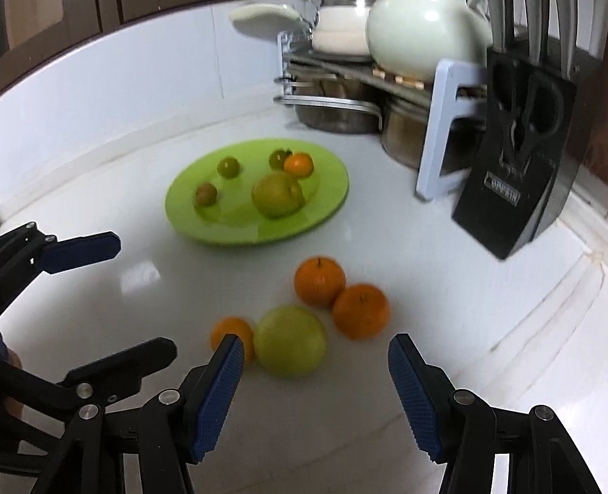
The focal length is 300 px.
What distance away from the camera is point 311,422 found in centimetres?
16.8

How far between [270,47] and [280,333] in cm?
55.5

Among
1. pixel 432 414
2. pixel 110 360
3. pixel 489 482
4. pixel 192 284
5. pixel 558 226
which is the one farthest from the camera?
pixel 558 226

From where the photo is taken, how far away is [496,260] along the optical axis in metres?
0.259

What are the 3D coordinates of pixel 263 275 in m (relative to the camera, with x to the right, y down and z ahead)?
(-0.036, 0.025, 0.262)

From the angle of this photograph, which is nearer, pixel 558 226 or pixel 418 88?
pixel 418 88

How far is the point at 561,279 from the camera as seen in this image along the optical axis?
23.3cm

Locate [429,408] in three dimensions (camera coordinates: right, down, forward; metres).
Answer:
(0.033, 0.043, 0.065)

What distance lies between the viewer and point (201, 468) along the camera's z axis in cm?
14.4

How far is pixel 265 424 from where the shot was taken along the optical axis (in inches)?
6.64

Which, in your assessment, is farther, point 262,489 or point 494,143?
point 494,143

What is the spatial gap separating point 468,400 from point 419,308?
0.171m

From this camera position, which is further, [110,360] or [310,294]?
[310,294]

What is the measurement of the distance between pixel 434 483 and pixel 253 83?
0.658m

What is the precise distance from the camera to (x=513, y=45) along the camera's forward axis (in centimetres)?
14.6

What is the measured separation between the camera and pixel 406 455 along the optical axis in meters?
0.146

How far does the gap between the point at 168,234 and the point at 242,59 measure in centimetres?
39.7

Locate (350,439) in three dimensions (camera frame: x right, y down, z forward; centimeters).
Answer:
(2.9, 12.3, 15.9)

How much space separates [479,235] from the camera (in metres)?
0.273

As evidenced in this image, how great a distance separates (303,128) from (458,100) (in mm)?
310

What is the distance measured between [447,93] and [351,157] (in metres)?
0.198

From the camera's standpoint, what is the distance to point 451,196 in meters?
0.336

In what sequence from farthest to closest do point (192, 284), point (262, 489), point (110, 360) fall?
point (192, 284), point (262, 489), point (110, 360)
